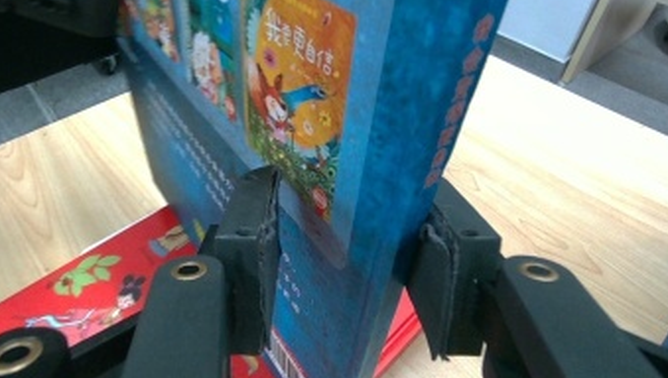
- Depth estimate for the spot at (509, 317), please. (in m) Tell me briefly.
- Looks like 0.066 metres.
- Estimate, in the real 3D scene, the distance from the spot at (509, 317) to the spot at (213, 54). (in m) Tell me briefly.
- Roughly 0.102 metres.
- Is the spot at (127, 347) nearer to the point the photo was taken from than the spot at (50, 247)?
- yes
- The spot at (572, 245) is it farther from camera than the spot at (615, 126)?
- no
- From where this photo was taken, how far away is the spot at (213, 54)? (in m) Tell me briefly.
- It's roughly 0.122 metres from the lens.
